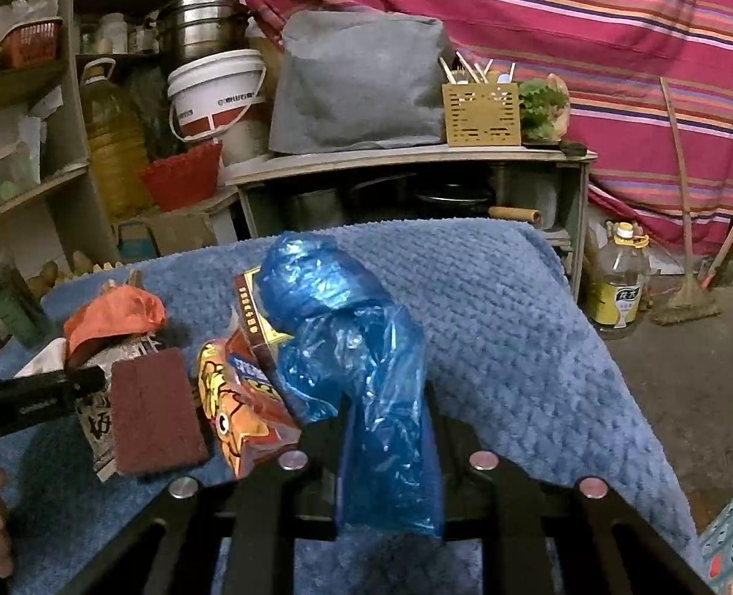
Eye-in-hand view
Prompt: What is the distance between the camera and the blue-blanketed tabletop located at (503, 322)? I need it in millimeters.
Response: ~227 millimeters

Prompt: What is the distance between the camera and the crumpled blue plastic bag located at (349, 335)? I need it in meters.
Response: ~0.114 meters

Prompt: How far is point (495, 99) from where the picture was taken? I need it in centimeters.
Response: ~59.8 centimeters

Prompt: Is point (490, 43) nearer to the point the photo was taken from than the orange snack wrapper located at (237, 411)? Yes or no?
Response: no

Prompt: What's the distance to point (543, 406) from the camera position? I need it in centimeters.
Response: ~16.3 centimeters

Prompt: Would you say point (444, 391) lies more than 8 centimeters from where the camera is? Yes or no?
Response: yes

